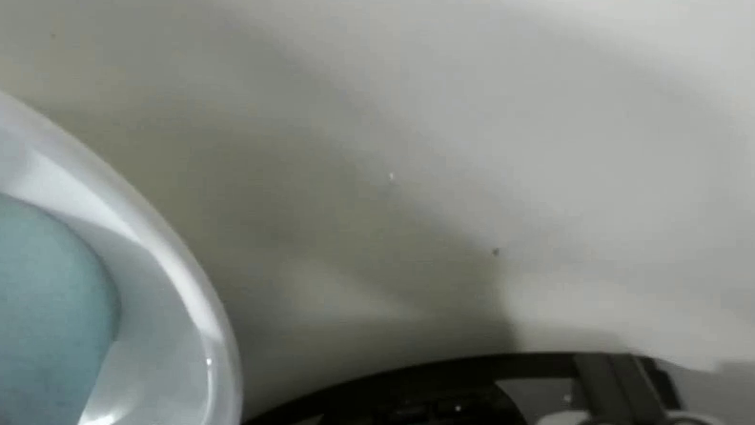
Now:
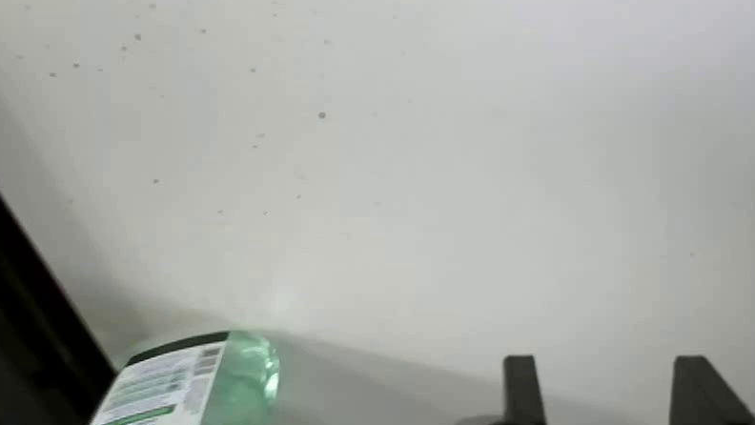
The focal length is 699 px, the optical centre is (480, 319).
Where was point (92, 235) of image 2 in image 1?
out of view
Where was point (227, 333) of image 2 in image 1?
out of view
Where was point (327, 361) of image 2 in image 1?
out of view
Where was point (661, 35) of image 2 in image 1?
out of view
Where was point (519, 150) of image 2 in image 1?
out of view
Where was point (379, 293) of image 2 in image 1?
out of view
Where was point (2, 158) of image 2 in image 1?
out of view
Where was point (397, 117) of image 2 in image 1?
out of view
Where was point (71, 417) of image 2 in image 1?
out of view
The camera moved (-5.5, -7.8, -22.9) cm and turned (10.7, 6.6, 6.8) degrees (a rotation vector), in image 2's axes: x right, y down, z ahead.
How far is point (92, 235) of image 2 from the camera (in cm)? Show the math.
Match in image 1: out of view, so can't triangulate
Depth by eye ~ 30.2 cm
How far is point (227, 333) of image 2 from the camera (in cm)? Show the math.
Match in image 1: out of view, so can't triangulate
Depth by eye ~ 32.3 cm
